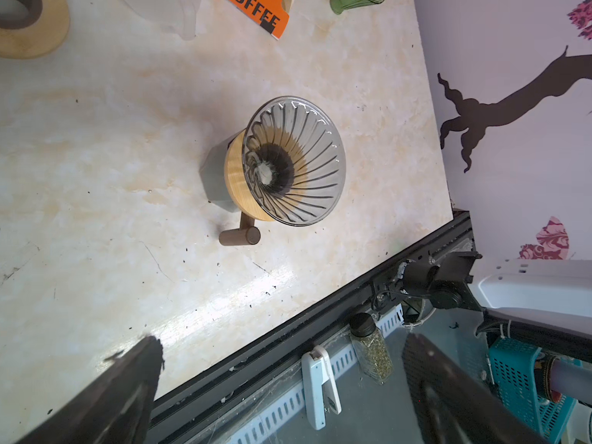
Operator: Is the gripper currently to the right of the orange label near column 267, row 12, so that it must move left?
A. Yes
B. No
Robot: A. Yes
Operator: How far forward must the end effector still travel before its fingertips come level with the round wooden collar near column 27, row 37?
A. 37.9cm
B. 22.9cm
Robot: B. 22.9cm
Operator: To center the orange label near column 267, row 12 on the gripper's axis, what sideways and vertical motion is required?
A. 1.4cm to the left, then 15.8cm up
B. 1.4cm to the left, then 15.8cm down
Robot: A. 1.4cm to the left, then 15.8cm up
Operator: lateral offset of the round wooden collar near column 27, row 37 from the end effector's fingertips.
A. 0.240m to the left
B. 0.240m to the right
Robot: A. 0.240m to the left
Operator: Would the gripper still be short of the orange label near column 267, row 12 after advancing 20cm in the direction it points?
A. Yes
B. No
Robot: A. Yes
